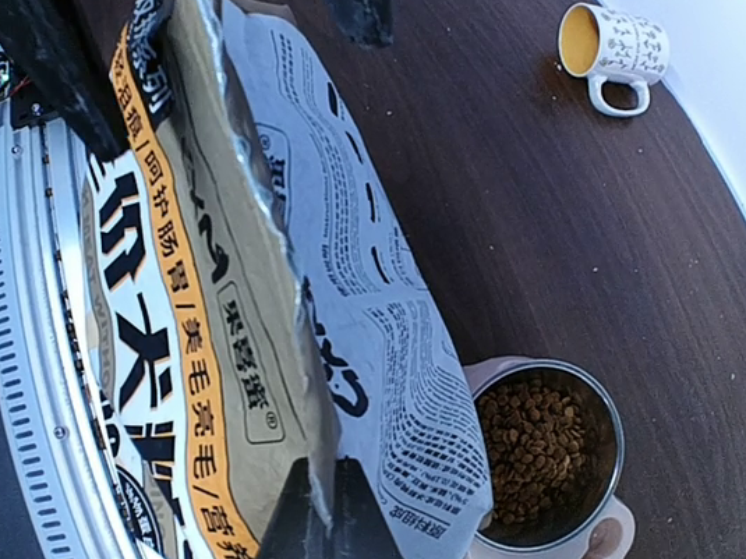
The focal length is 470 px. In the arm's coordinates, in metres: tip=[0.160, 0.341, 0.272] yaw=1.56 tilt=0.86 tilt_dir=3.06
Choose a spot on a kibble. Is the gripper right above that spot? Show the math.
Kibble: at (544, 443)
Where the gripper would land: (300, 446)
Gap right in the image ≈ 0.163 m
Gap up in the image ≈ -0.009 m
Image right, in the arm's axes = (cos(yaw), sin(yaw)) = (cos(1.56), sin(1.56)) = (0.011, 1.000)
Image up, in the arm's axes = (-sin(yaw), cos(yaw)) = (-1.000, 0.011)
Move = gap right × image right + gap up × image up = 0.163 × (0.011, 1.000) + (-0.009) × (-1.000, 0.011) = (0.011, 0.163) m
New position = tip + move = (0.160, 0.341) + (0.011, 0.163) = (0.171, 0.504) m
Length of the move = √(0.011² + 0.163²) = 0.163 m
Lined up (within 0.02 m)? 0.163 ≥ 0.02, so no
